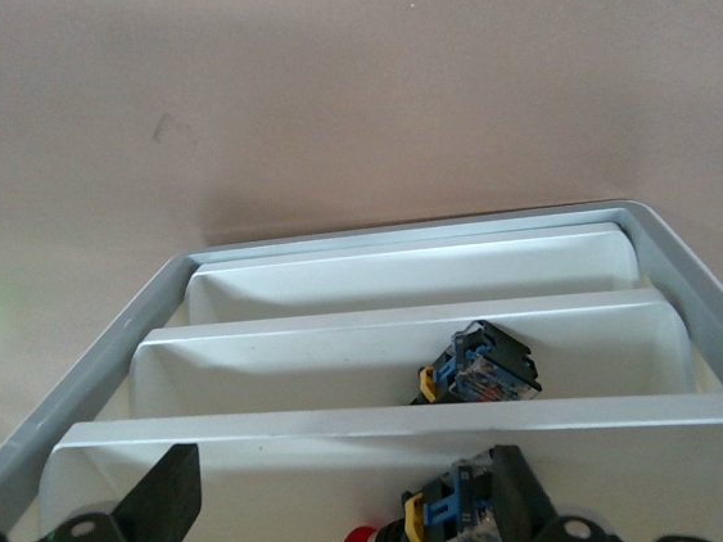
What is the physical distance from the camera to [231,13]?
0.255 metres

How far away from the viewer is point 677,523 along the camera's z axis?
17.4cm

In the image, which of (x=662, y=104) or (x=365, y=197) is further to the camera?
(x=365, y=197)

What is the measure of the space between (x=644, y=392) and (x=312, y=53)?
233 millimetres

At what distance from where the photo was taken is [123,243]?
1.122ft

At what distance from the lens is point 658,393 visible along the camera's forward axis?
21.4cm

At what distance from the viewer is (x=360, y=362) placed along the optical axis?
0.822 feet

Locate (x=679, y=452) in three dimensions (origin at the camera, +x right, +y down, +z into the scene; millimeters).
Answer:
(104, 59, 156)

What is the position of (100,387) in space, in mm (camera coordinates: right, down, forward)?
(-119, 53, 229)

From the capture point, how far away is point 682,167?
0.258 metres

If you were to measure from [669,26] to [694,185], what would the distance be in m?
0.084

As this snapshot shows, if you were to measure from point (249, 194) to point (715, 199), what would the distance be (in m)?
0.265

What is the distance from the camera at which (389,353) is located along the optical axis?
9.62 inches

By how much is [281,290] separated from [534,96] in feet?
0.591

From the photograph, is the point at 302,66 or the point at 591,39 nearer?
the point at 591,39

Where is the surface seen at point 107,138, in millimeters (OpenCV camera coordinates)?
(-152, -79, 302)

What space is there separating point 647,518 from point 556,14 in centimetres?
21.9

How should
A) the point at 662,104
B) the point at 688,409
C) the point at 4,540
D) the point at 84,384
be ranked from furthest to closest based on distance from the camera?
the point at 662,104 > the point at 84,384 > the point at 688,409 > the point at 4,540

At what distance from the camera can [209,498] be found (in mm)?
206

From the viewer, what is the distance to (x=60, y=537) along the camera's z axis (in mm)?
104

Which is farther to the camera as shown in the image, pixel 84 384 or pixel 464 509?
pixel 84 384

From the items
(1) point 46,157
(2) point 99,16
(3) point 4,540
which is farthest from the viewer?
(1) point 46,157

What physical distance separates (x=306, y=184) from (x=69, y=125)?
0.476 ft
